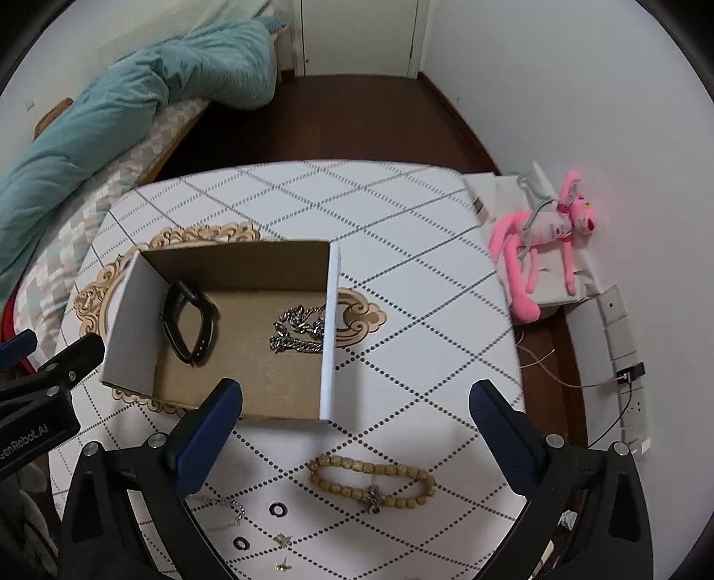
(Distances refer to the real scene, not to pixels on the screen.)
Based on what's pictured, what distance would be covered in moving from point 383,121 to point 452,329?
52.96 inches

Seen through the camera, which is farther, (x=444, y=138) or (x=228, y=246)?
(x=444, y=138)

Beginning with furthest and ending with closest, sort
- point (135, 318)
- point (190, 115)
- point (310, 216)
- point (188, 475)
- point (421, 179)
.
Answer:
point (190, 115)
point (421, 179)
point (310, 216)
point (135, 318)
point (188, 475)

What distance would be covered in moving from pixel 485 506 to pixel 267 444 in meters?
0.191

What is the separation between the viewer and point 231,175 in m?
0.320

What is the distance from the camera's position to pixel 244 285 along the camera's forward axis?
0.767 ft

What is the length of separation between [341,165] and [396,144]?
952mm

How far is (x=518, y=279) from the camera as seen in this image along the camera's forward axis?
51.4 cm

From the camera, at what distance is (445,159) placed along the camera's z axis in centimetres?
106.3

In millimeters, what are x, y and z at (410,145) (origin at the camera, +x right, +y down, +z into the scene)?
(252, -717, 1092)

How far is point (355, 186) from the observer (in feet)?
1.019

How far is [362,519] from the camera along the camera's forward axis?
164mm

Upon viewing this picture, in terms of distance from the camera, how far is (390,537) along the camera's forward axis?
15.7cm

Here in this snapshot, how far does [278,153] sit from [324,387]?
1.172 m

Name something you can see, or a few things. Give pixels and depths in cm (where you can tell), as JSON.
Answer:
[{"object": "table", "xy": [402, 223], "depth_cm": 28.7}, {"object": "black wristband", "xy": [190, 326], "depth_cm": 22.5}, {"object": "pink plush toy", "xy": [540, 232], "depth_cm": 55.8}, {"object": "thin silver chain", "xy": [240, 511]}, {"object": "open cardboard box", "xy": [134, 312], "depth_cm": 17.7}, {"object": "wooden bead bracelet", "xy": [373, 484]}]

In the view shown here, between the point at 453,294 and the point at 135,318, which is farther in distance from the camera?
the point at 453,294

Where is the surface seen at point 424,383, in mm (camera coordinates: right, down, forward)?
(57, 66, 215)

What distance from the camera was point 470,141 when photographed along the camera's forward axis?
1.094 meters
